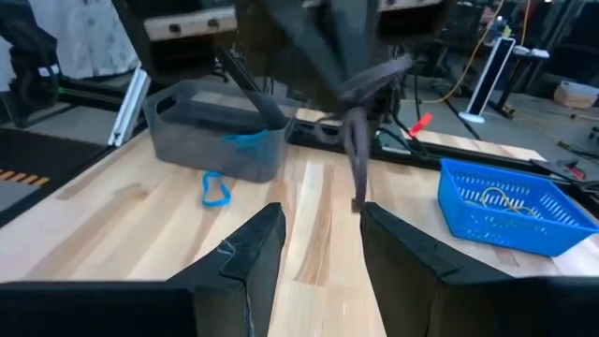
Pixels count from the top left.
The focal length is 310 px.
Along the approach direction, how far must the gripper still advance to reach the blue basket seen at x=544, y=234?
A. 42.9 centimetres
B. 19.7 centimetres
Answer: B
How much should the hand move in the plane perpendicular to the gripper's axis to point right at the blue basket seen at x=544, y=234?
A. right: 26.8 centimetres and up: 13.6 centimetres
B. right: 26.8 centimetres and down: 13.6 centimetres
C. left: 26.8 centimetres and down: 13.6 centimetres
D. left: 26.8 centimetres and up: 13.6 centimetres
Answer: B
